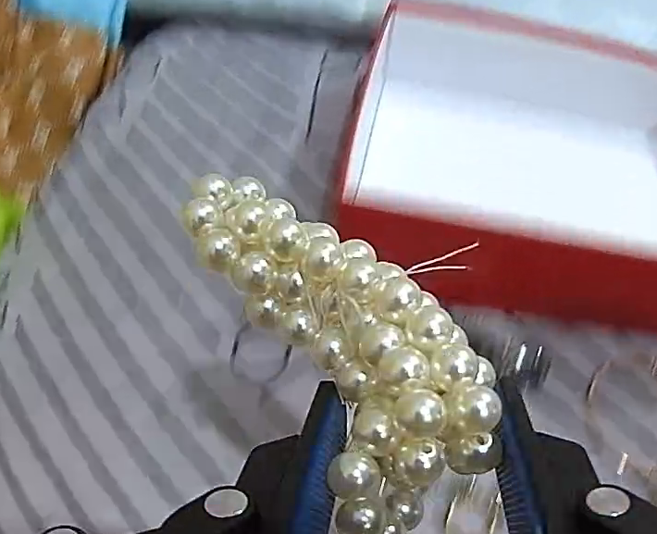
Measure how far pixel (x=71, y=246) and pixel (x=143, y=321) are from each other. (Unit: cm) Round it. Roughly 6 cm.
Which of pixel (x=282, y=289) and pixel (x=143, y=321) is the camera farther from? Pixel (x=143, y=321) lies farther out.
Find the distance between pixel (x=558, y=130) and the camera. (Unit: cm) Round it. Its depth is about 36 cm.
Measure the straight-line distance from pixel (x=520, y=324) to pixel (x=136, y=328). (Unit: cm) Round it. That's roughly 18 cm.
